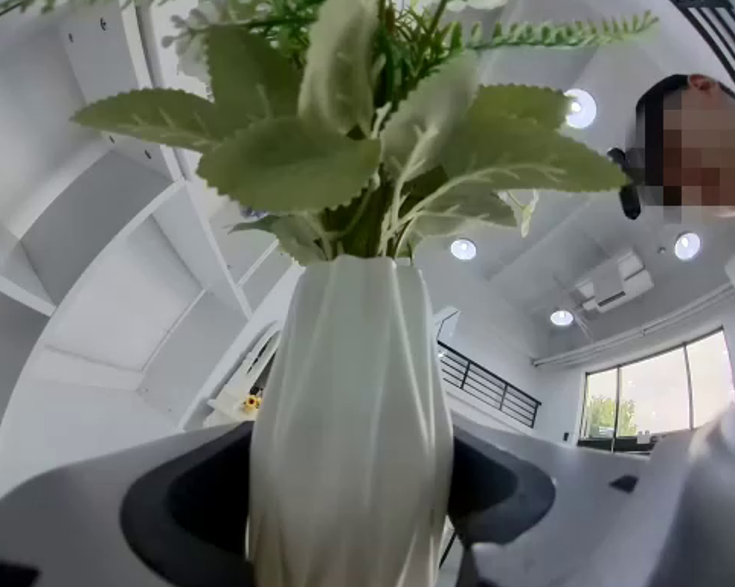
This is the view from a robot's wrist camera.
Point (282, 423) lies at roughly 0.07 metres from the camera.
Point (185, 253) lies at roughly 0.58 metres from the camera.
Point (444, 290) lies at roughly 5.62 metres from the camera.
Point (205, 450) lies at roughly 0.06 metres from the camera.
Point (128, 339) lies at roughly 0.54 metres from the camera.
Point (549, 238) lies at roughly 3.87 metres from the camera.
